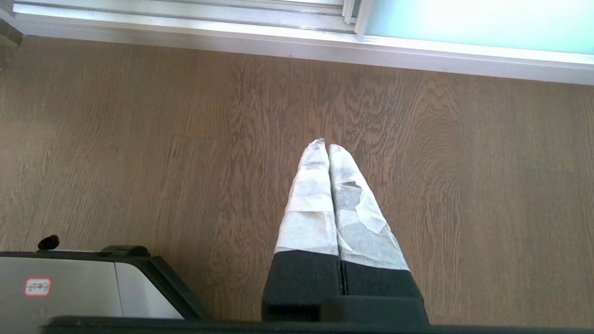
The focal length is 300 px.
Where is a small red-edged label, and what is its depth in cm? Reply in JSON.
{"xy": [37, 286], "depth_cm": 36.3}
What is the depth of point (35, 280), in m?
0.363
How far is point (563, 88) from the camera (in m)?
0.690
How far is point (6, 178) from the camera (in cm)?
63.9
